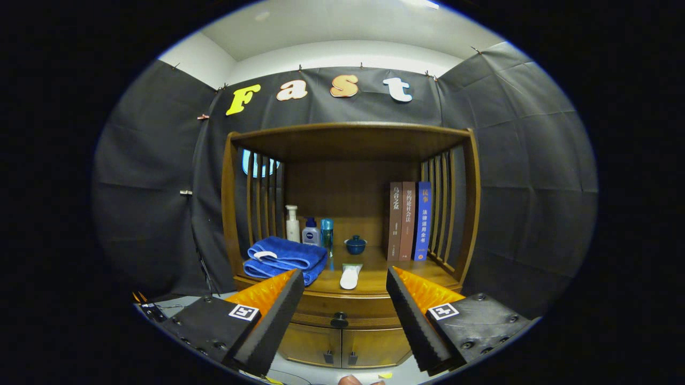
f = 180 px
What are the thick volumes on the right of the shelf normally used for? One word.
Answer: Reading
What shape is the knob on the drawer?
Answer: The knob is round.
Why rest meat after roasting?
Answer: To keep it juicy
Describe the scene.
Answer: A wooden cabinet with an open shelf stands in front of dark cloth-covered walls, with colorful letters hung above it. The shelf holds a blue towel, some bottles, a small blue lidded pot and a few thick books. Two dark gripper jaws reach in from the bottom of the view.
How far away does pixel [303, 304] sit from the point where this was shot? Measure in mm. Answer in JSON.
Answer: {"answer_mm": 304}
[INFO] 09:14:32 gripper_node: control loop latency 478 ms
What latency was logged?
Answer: The logged control loop latency was 478 ms.
